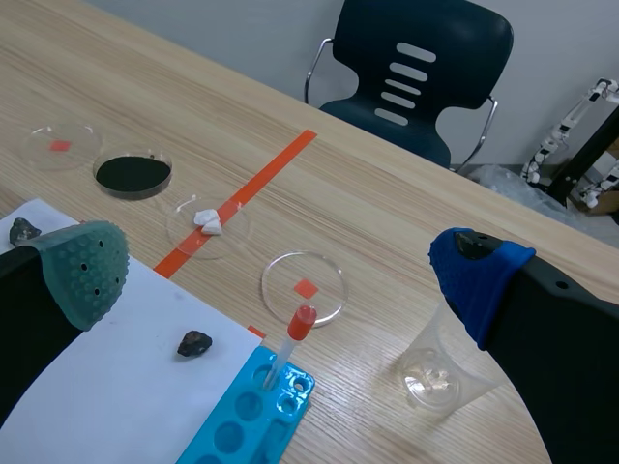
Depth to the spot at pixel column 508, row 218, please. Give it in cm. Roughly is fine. 51
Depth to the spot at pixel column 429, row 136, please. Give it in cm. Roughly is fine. 110
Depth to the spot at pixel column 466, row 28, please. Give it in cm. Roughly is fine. 90
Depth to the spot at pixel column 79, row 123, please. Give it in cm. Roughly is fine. 48
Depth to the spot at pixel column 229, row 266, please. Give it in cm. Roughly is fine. 39
